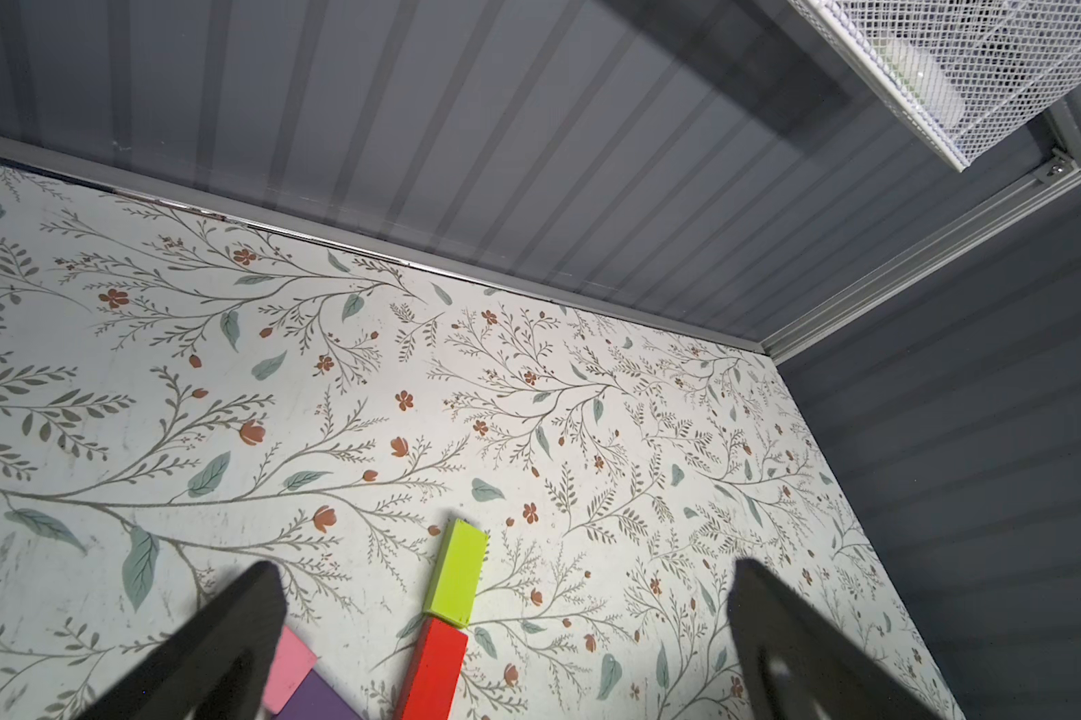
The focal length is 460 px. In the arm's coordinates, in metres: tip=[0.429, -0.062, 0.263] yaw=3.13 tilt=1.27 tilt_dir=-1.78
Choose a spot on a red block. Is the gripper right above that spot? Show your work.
Red block: at (441, 644)
Spot straight below the gripper: (273, 699)
Gap right in the image ≈ 0.091 m
Gap up in the image ≈ 0.029 m
Image right, in the arm's axes = (cos(yaw), sin(yaw)) = (cos(3.13), sin(3.13)) = (-1.000, 0.012)
Image up, in the arm's axes = (-sin(yaw), cos(yaw)) = (-0.012, -1.000)
Move = gap right · image right + gap up · image up = 0.091 · (-1.000, 0.012) + 0.029 · (-0.012, -1.000) = (-0.091, -0.028) m
Goal = tip + move = (0.429, -0.062) + (-0.091, -0.028) = (0.338, -0.090) m
Length of the move = √((-0.091)² + (-0.028)²) = 0.095 m
Lined up (within 0.02 m)? 0.095 ≥ 0.02, so no
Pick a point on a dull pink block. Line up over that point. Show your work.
Dull pink block: at (295, 659)
Spot straight below the gripper: (273, 699)
Gap right in the image ≈ 0.003 m
Gap up in the image ≈ 0.016 m
Image right, in the arm's axes = (cos(yaw), sin(yaw)) = (cos(3.13), sin(3.13)) = (-1.000, 0.012)
Image up, in the arm's axes = (-sin(yaw), cos(yaw)) = (-0.012, -1.000)
Move = gap right · image right + gap up · image up = 0.003 · (-1.000, 0.012) + 0.016 · (-0.012, -1.000) = (-0.003, -0.016) m
Goal = tip + move = (0.429, -0.062) + (-0.003, -0.016) = (0.426, -0.078) m
Length of the move = √((-0.003)² + (-0.016)²) = 0.016 m
Lined up before the move (within 0.02 m)? 0.016 < 0.02, so yes
